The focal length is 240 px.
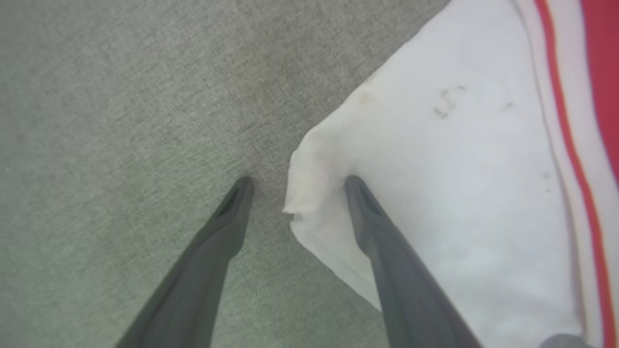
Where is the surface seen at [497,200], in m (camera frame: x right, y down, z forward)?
(0.079, 0.014, 0.094)

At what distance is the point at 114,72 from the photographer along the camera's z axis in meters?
0.09

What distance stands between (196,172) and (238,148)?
0.066 feet

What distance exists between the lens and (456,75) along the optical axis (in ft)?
0.30

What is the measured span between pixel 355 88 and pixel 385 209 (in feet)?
0.16

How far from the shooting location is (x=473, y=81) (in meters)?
0.09

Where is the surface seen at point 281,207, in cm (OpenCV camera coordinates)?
(-1.0, 1.6, 9.5)

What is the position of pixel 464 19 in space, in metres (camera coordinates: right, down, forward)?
(0.059, -0.056, 0.086)

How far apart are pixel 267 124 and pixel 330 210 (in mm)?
42

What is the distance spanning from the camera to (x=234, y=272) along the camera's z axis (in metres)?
0.10

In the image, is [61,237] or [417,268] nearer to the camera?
[417,268]

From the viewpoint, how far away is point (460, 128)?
93mm

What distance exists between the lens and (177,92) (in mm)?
92

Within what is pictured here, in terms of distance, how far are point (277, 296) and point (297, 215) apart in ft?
0.12

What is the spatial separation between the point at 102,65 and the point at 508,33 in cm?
16.1

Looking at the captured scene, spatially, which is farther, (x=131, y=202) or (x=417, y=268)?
(x=131, y=202)

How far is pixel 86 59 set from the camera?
3.67 inches

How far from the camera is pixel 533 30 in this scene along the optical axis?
8.5 cm

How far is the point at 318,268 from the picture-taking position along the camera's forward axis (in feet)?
0.32

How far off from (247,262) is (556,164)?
0.13m

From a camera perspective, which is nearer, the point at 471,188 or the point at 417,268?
the point at 417,268
